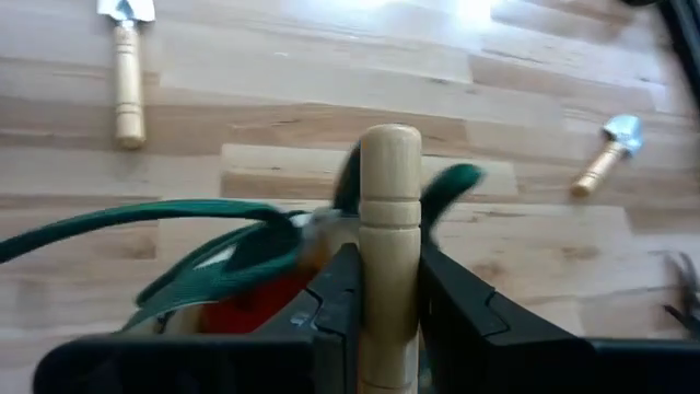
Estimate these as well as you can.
Input: What's the distance from the claw tips to the round wooden handle at (391, 289), in centimeters? Use a full sentence.
Output: The distance separating the round wooden handle at (391, 289) from the fingertips is 2.0 cm.
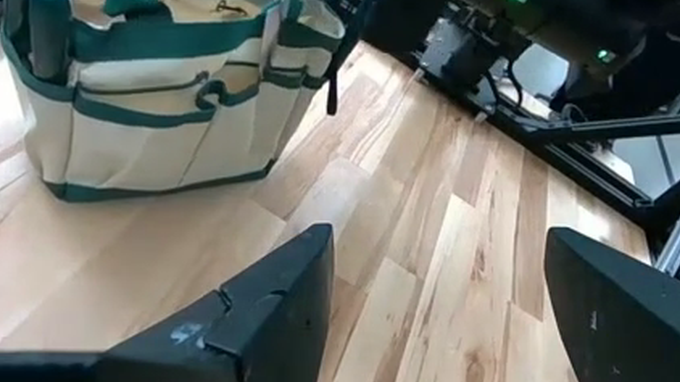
Input: What's the distance from the claw tips to the bag at (173, 91), in centimeters? Use a full sentence.
Output: The distance separating the bag at (173, 91) from the fingertips is 24.3 cm.
